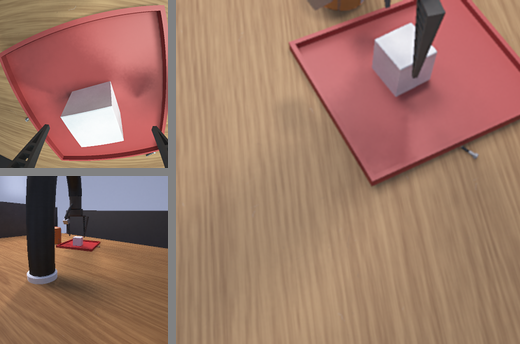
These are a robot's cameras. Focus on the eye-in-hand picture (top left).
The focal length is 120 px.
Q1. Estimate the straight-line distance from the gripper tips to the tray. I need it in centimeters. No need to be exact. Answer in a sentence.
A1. The gap between the jaw tips and the tray is about 8 centimeters.

